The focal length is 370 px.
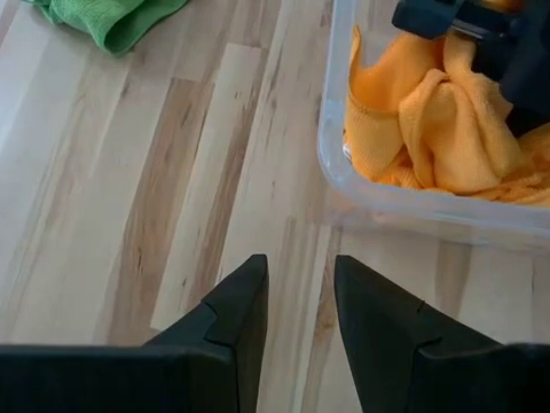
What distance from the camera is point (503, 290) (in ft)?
1.04

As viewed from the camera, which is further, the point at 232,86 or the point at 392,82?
the point at 232,86

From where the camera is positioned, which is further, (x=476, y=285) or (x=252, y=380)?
(x=476, y=285)

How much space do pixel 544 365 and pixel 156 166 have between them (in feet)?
1.10

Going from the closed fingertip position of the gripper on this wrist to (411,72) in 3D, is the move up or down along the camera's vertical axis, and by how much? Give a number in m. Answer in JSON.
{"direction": "up", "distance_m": 0.110}

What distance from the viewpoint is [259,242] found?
32.3 centimetres

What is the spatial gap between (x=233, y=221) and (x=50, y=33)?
0.27 metres

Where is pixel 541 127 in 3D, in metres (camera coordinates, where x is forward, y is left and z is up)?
(0.228, -0.164, 0.048)

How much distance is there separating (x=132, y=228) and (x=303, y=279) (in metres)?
0.15

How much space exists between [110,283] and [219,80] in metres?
0.21

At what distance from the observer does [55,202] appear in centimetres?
32.8

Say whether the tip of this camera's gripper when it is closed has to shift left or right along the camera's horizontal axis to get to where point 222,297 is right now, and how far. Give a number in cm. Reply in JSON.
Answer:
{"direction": "left", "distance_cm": 2.0}

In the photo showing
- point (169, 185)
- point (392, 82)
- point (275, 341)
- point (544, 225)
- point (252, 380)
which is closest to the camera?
point (252, 380)

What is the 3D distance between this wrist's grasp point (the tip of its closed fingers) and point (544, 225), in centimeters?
15.6

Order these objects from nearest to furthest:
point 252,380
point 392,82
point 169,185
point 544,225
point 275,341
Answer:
point 252,380, point 544,225, point 392,82, point 275,341, point 169,185

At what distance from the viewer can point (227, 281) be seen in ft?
0.27

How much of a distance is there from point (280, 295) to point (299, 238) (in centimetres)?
5.2

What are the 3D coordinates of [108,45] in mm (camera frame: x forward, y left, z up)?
(360, 163, 157)

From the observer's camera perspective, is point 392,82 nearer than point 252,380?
No

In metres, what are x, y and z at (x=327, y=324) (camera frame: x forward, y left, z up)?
(0.306, -0.043, -0.097)

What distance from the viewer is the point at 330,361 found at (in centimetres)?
29.9

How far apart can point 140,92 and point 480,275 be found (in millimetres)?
354

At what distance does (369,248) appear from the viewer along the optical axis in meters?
0.32

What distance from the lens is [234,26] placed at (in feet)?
1.25

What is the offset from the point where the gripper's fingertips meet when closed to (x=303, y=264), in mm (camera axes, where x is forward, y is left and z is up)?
(209, -15, -30)

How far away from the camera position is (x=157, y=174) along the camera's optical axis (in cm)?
33.7

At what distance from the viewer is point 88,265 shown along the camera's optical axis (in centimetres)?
31.4
